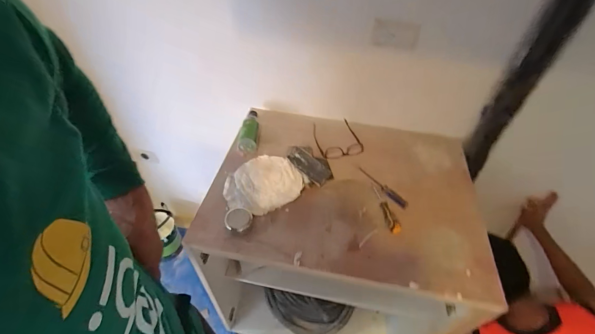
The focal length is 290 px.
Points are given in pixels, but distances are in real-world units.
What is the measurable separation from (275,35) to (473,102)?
621 mm

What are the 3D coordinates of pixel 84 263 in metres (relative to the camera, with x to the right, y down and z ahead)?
(-0.159, 0.072, 0.216)

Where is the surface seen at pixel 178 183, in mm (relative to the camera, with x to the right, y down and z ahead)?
(-504, 71, 1231)

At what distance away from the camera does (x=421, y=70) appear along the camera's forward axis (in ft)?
2.622

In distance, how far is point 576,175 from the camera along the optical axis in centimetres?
102.3

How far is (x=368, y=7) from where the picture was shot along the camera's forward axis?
2.093ft

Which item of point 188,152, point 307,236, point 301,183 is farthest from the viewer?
point 188,152

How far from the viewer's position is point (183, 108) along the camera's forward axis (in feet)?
3.470

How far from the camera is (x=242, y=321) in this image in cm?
126.1

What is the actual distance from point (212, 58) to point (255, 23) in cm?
21.2

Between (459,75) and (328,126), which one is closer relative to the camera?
(459,75)

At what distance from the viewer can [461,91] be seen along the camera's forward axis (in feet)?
2.807

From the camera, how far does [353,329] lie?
130.0 cm

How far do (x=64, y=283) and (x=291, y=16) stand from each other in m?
0.658

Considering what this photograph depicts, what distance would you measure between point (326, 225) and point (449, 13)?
0.560 meters

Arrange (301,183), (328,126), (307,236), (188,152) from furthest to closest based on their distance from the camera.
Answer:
(188,152) > (328,126) > (301,183) > (307,236)

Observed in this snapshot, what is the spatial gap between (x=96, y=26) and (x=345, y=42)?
0.692 metres

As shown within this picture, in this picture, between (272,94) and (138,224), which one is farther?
(272,94)

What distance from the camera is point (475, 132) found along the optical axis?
96.5 centimetres

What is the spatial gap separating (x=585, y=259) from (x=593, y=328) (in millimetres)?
488

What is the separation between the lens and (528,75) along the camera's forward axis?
2.536 feet

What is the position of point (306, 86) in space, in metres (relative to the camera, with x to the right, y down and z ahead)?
(0.029, -0.257, 0.920)

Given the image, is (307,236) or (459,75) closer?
(307,236)
